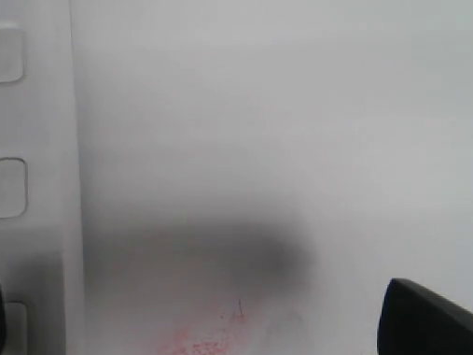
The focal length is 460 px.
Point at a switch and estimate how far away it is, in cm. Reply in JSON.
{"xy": [7, 173], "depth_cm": 13.2}
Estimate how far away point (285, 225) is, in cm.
15.6
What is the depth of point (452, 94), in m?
0.162
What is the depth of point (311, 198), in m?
0.158
